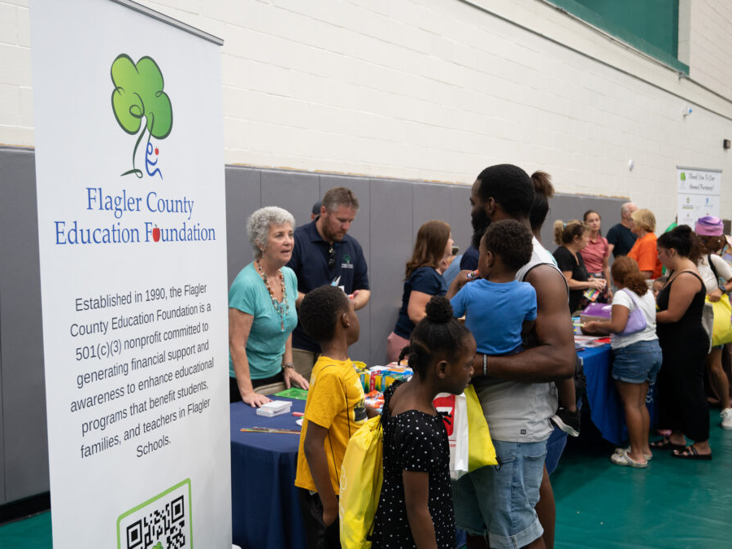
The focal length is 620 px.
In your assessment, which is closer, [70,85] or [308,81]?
[70,85]

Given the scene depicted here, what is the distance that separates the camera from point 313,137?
4633 mm

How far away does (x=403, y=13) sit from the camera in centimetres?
537

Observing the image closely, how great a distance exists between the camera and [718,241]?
16.5ft

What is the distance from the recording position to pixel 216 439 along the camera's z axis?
1964 mm

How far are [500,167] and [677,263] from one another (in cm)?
253

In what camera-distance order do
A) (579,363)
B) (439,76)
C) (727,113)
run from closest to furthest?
1. (579,363)
2. (439,76)
3. (727,113)

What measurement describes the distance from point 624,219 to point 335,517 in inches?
256

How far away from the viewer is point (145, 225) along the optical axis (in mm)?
1616

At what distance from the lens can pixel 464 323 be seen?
1910 millimetres

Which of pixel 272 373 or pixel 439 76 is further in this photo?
pixel 439 76

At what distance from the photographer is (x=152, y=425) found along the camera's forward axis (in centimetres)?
165

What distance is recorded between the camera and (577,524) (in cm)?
313

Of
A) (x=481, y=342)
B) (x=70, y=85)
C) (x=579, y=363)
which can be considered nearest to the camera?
(x=70, y=85)

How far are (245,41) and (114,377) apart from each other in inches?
125

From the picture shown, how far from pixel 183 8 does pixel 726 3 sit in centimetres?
1194

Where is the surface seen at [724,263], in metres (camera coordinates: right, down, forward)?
(2.78, -0.08, 4.93)

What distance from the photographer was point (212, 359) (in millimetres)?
1942

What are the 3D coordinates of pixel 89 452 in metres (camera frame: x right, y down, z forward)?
(-0.64, 0.42, 1.43)

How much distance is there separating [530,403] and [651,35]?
10306 mm

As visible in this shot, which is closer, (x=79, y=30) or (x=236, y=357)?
(x=79, y=30)

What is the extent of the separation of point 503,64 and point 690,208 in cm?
248

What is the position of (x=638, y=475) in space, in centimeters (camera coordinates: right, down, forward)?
(165, 122, 382)
